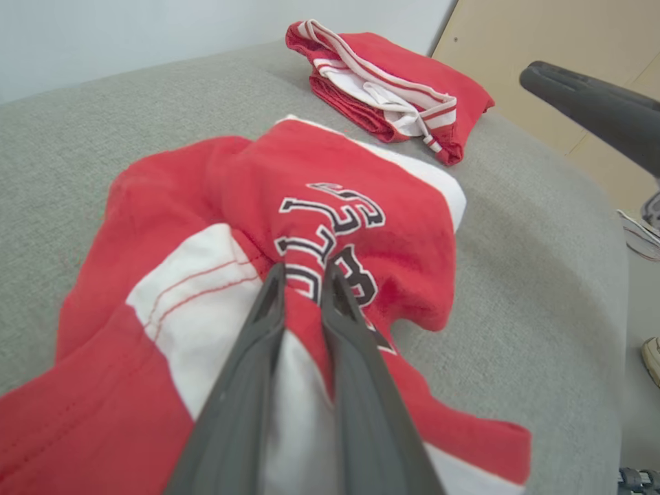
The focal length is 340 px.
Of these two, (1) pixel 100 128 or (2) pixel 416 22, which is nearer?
(1) pixel 100 128

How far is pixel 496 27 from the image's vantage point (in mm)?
1062

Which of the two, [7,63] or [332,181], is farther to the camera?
[7,63]

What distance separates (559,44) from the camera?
1.01m

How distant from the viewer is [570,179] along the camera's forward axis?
0.37m

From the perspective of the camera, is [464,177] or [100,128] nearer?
[100,128]

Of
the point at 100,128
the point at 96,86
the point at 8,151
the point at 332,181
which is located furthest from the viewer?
the point at 96,86

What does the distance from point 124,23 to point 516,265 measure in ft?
1.55

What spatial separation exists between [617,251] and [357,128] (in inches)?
9.67

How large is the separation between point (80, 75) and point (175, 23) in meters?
0.14

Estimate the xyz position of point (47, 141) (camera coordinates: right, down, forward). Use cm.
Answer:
(-17.4, -6.5, 18.7)

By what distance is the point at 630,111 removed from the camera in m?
0.15

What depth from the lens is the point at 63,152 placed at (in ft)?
0.60

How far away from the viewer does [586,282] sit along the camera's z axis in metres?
0.26

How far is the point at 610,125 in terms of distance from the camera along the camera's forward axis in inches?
6.03

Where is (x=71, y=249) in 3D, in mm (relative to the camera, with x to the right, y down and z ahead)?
(-118, 1, 142)

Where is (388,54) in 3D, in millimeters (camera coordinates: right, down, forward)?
(57, -192, 332)

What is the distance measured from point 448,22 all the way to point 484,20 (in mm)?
113

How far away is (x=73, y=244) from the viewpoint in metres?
0.14

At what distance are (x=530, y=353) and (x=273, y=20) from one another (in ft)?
1.96

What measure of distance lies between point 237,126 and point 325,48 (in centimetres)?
12.2

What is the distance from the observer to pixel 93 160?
0.18m

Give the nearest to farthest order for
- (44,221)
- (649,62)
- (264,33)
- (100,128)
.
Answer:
1. (44,221)
2. (100,128)
3. (264,33)
4. (649,62)
